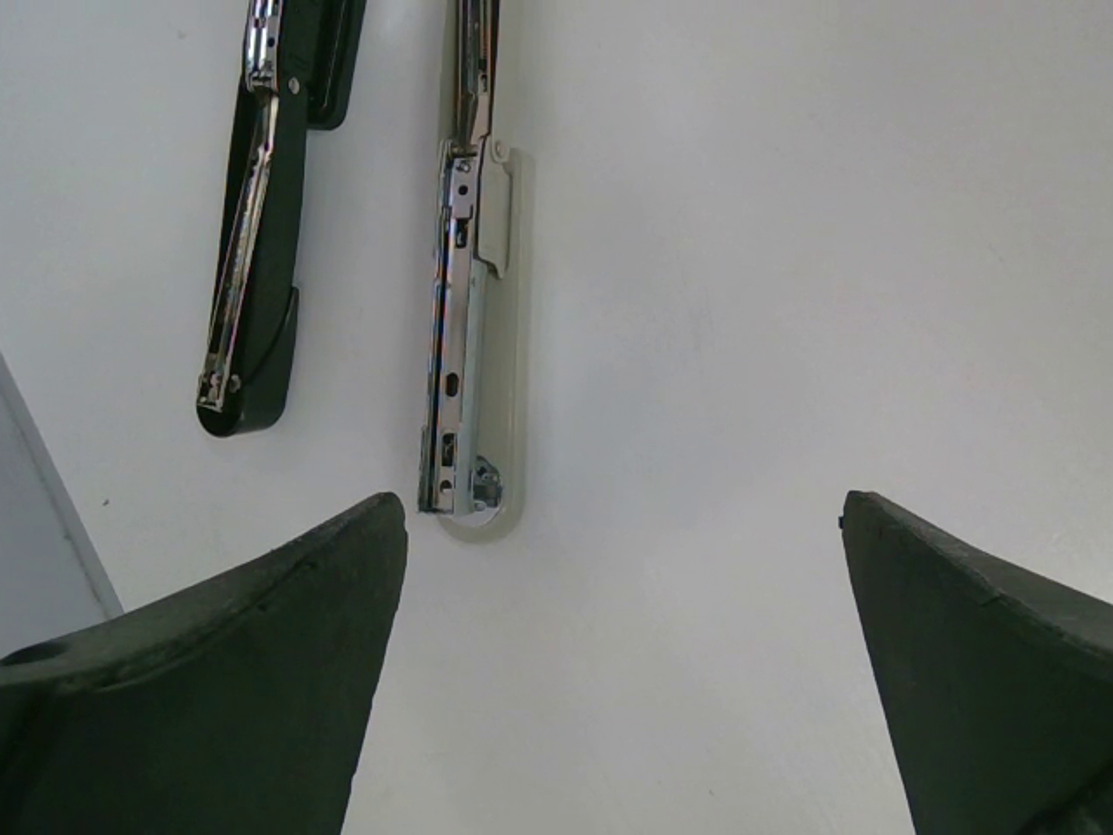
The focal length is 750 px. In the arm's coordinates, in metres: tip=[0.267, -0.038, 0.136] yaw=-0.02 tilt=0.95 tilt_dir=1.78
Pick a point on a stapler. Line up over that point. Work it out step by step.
Stapler: at (235, 404)
Going straight down, the gripper lands at: (734, 483)
Error right in the image ~ -0.198 m
Error up in the image ~ 0.031 m
Image right, in the arm's axes = (cos(yaw), sin(yaw)) = (cos(-0.02), sin(-0.02)) = (1.000, -0.020)
Image up, in the arm's axes = (-sin(yaw), cos(yaw)) = (0.020, 1.000)
Move = error right * image right + error up * image up = -0.198 * (1.000, -0.020) + 0.031 * (0.020, 1.000) = (-0.197, 0.035) m
New position = tip + move = (0.267, -0.038) + (-0.197, 0.035) = (0.070, -0.003) m
Length of the move = sqrt((-0.197)**2 + 0.035**2) = 0.200 m
Lined up already (within 0.02 m)? 0.200 >= 0.02, so no
